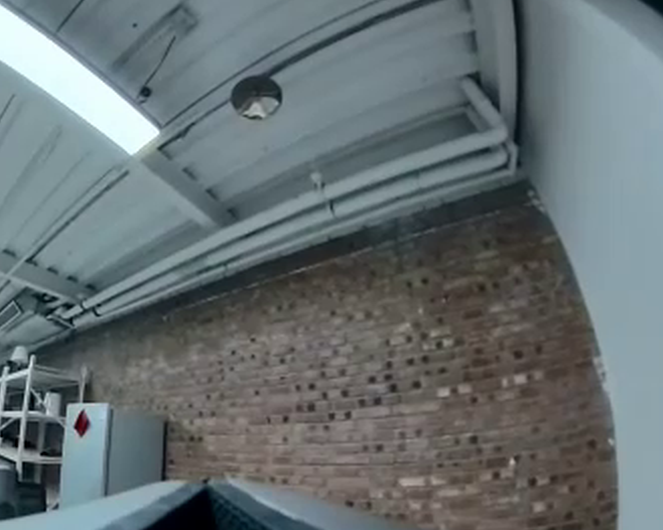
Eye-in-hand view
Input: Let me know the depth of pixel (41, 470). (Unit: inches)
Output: roughly 72.5 inches
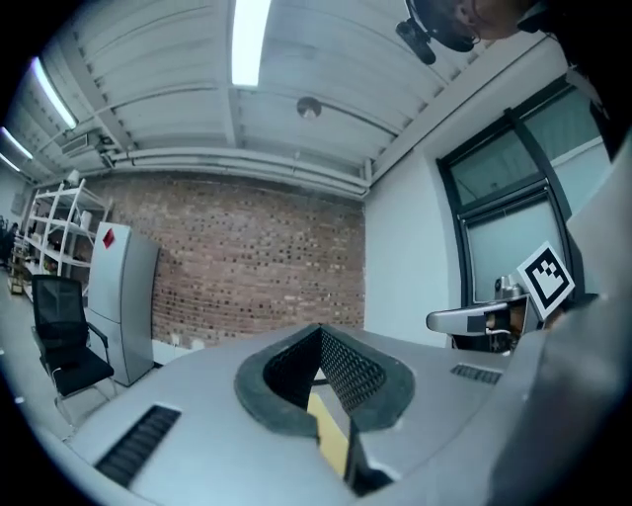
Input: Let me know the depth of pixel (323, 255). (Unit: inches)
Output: roughly 71.6 inches
